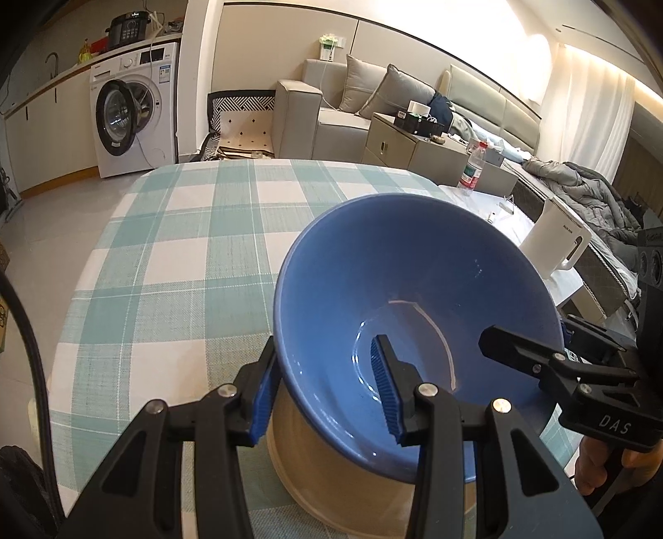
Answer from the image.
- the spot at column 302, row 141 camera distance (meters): 1.25
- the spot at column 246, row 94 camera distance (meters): 1.50
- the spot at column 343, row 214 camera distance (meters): 0.15
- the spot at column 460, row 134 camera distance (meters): 1.35
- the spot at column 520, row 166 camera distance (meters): 1.74
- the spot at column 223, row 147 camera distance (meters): 1.54
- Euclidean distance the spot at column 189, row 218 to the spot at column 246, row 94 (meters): 1.81
